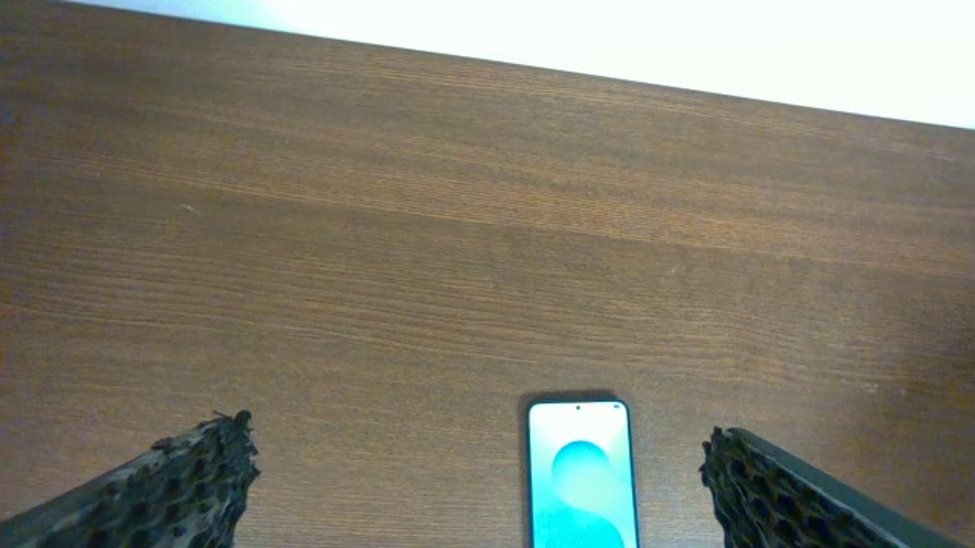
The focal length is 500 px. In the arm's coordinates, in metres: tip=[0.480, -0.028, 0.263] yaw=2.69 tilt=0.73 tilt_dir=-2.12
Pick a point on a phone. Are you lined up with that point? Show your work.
Phone: pixel (581, 446)
Going straight down, the gripper lands at: (451, 420)
Offset right in the image ≈ 0.092 m
Offset up in the image ≈ -0.018 m
Image right, in the arm's axes = (cos(yaw), sin(yaw)) = (cos(2.69), sin(2.69)) = (-0.900, 0.436)
Image up, in the arm's axes = (-sin(yaw), cos(yaw)) = (-0.436, -0.900)
Move = offset right × image right + offset up × image up = 0.092 × (-0.900, 0.436) + (-0.018) × (-0.436, -0.900) = (-0.075, 0.056) m
Target = tip + move = (0.480, -0.028) + (-0.075, 0.056) = (0.405, 0.028) m
Length of the move = √((-0.075)² + 0.056²) = 0.094 m
Lined up (within 0.02 m)? 0.094 ≥ 0.02, so no
